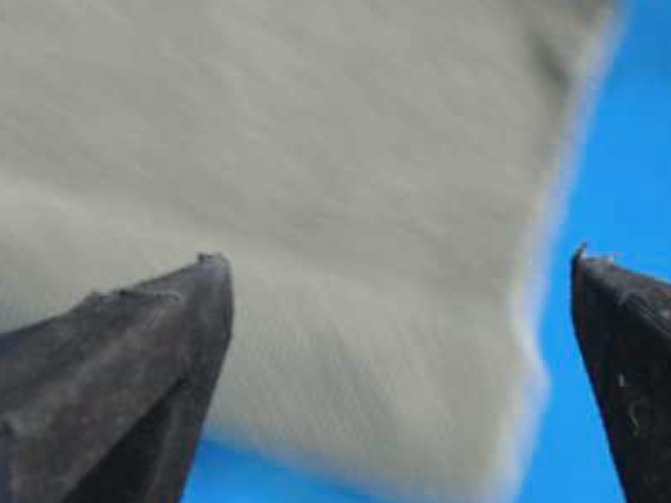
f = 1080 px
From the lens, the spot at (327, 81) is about 34.6 centimeters away.
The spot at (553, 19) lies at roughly 37.7 centimeters from the camera.
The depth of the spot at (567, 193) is 36.4 centimeters.
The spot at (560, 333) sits 35.2 centimeters from the camera.
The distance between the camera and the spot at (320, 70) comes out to 34.6 centimeters.
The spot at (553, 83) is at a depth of 37.1 centimeters.
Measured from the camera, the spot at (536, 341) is 34.9 centimeters away.
